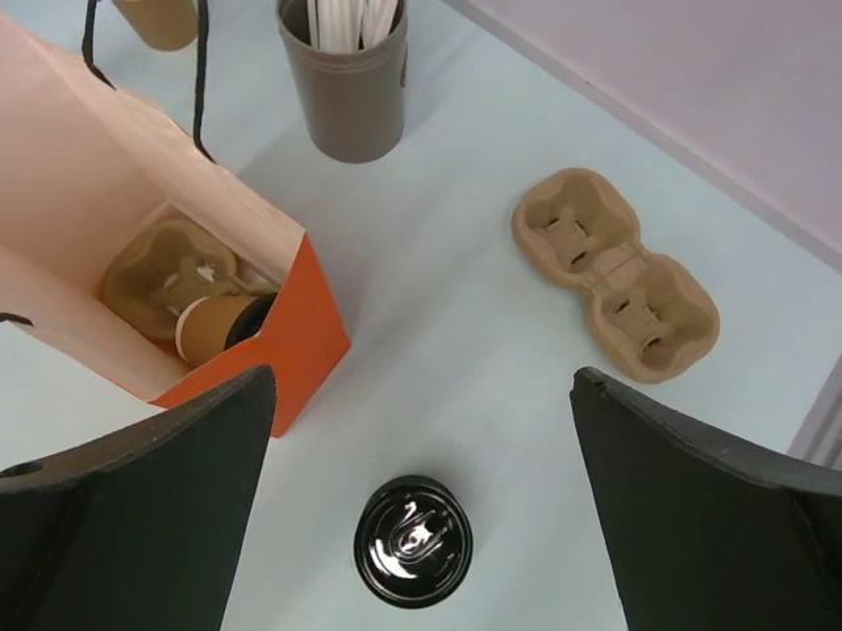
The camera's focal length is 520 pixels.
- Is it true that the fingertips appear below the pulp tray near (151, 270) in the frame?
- Yes.
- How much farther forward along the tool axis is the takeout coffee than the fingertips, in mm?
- 149 mm or so.
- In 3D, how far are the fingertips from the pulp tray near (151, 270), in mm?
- About 431 mm straight-line.
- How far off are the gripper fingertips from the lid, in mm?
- It's 289 mm.
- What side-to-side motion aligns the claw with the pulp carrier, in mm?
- 173 mm to the right.
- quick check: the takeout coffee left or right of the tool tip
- The answer is left.
